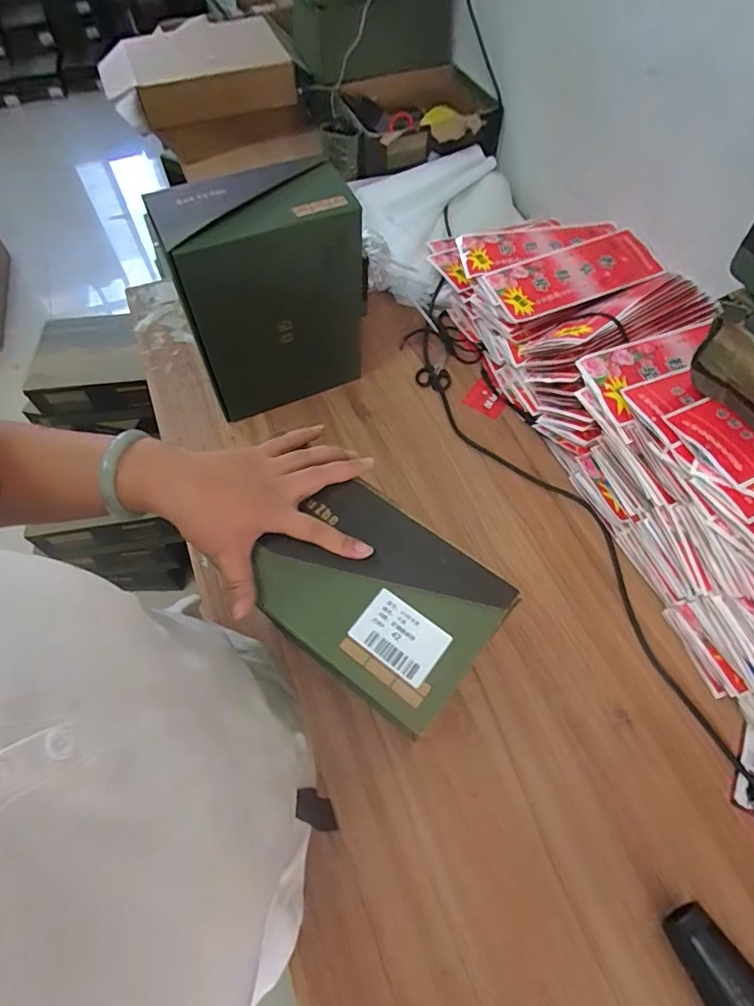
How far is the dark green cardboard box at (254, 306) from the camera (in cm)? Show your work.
Edge pixels: (230, 174), (305, 399)
Real size ≈ 36.6 cm
Size in pixels = √((305 - 230)² + (399 - 174)²) = 237 px
Focal length ≈ 510 px
Depth = focal length × real size / size in pixels = 510 × 36.6 / 237 = 78.8 cm
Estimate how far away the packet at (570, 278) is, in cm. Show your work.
Edge pixels: (490, 306), (649, 251)
Real size ≈ 29.0 cm
Size in pixels = √((649 - 490)² + (306 - 251)²) = 168 px
Depth = focal length × real size / size in pixels = 510 × 29.0 / 168 = 88.0 cm
